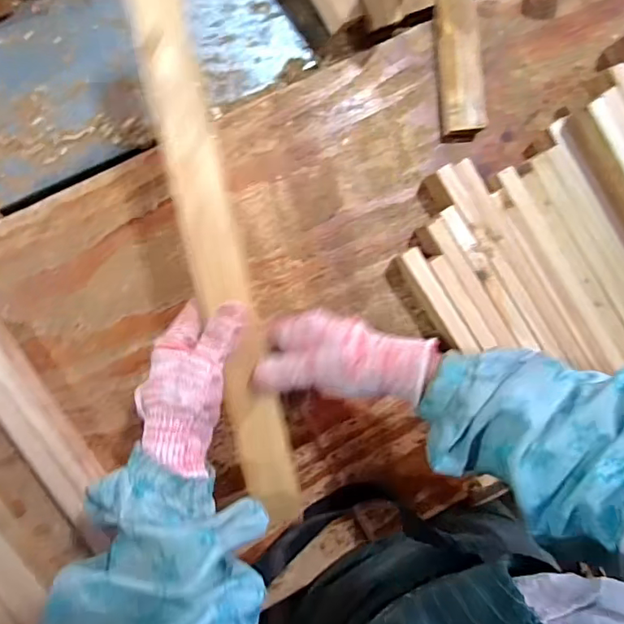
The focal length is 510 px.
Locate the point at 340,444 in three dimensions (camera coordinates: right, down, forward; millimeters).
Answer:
(32, 151, 568)

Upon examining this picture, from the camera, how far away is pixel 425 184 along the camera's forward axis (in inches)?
22.55

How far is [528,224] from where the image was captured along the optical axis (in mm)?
551

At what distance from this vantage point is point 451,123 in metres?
0.562

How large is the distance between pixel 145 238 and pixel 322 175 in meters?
0.200

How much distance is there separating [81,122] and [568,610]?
0.574 meters

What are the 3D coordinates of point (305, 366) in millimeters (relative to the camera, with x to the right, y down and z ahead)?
(-5, 43, 398)

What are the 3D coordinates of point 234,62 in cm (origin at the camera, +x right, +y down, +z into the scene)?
(-8.3, -26.4, 55.7)

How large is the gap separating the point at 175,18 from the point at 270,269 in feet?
0.799

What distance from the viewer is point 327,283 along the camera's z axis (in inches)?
22.32

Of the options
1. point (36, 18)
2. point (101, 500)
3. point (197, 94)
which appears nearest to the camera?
point (101, 500)

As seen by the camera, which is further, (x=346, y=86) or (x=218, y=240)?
(x=346, y=86)

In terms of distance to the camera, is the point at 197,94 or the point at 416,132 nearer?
the point at 197,94

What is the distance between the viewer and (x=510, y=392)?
14.17 inches

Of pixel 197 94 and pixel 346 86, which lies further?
pixel 346 86

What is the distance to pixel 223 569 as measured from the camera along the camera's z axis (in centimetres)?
38.6

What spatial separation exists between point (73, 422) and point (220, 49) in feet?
1.381

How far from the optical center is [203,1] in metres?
0.555

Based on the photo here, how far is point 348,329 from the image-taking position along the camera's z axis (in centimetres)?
41.0

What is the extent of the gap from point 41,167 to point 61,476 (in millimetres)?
313

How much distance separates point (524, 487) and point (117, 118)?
510 millimetres

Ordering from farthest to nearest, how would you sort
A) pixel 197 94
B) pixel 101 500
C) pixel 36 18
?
pixel 36 18, pixel 197 94, pixel 101 500

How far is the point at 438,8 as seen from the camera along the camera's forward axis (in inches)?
22.27
